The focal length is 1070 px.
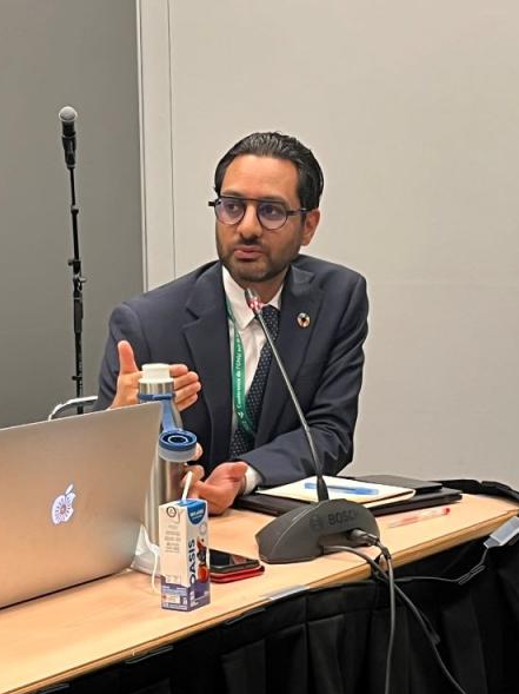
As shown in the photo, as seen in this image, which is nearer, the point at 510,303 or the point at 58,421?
the point at 58,421

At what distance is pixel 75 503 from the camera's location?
54.3 inches

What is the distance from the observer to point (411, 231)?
3.41m

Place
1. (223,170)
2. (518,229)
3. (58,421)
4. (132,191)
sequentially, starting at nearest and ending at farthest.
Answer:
(58,421)
(223,170)
(518,229)
(132,191)

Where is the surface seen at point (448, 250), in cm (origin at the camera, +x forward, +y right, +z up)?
(335, 59, 30)

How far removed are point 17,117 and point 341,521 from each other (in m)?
2.33

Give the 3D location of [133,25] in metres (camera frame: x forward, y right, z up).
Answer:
(3.86, -0.45, 1.16)

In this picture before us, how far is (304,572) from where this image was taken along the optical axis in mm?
1512

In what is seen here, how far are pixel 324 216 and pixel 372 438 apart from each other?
2.48ft

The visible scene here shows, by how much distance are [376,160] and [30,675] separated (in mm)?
2578

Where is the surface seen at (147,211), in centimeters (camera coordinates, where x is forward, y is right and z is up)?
(393, -41, 50)

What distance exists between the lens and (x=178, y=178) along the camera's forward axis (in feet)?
12.8

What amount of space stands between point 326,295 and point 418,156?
117cm

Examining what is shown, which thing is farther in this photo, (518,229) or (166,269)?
(166,269)

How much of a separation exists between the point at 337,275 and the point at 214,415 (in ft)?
1.56

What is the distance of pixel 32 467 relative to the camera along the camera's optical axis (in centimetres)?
130

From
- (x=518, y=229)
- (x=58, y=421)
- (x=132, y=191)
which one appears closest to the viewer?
(x=58, y=421)

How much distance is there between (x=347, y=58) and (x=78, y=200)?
1.04 m

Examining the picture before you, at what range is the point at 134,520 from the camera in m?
1.50

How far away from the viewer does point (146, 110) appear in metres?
3.90

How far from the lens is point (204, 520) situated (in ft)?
4.52

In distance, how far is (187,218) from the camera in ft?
12.8

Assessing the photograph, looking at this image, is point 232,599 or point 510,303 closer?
point 232,599
